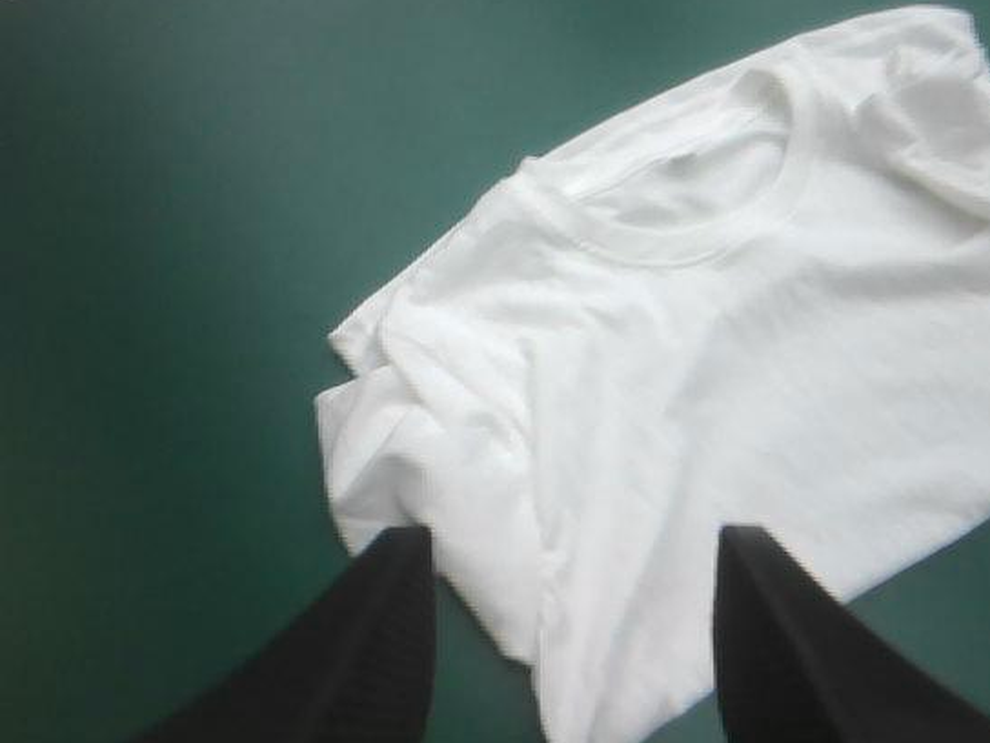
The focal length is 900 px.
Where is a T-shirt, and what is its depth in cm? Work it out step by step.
Location: (808, 301)
Edges: (595, 128), (889, 573)
Span in the image = sqrt((889 - 595)^2 + (573 - 128)^2) = 533 px
Physical span ≈ 29.1 cm
Distance = focal length * physical span / span in the image = 900 * 29.1 / 533 = 49.1 cm
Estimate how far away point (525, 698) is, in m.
0.406
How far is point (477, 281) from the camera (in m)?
0.480
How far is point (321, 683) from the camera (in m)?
0.079
